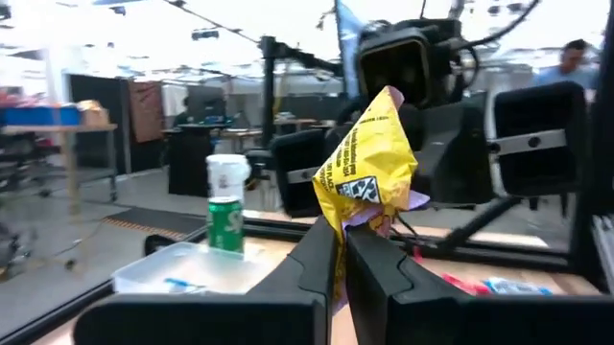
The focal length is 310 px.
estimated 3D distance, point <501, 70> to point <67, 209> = 18.2 ft.
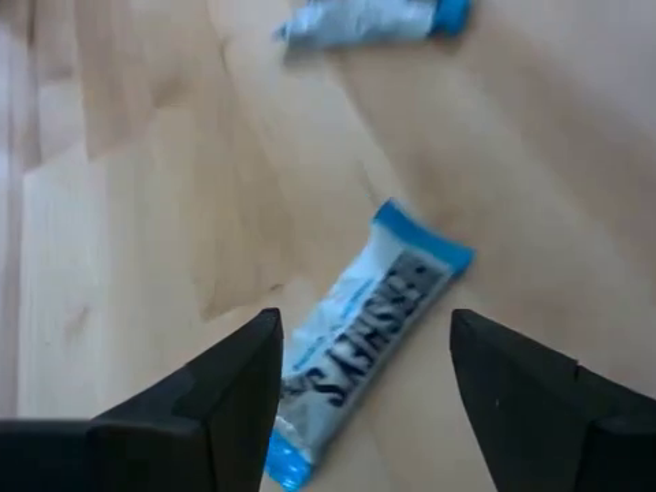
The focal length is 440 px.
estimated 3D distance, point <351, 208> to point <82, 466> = 0.5 ft.
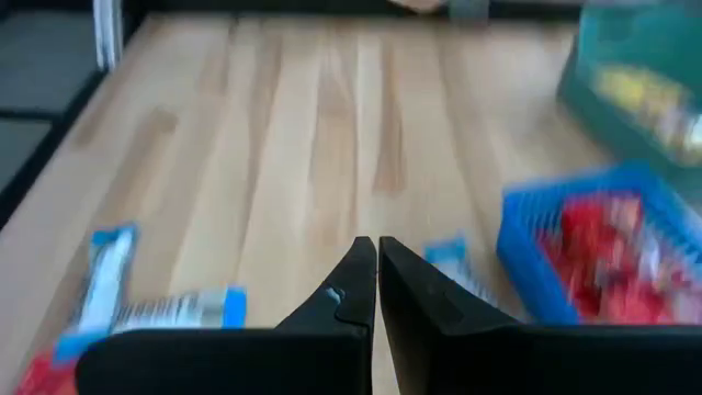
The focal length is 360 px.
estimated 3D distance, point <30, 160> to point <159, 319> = 0.7 ft.
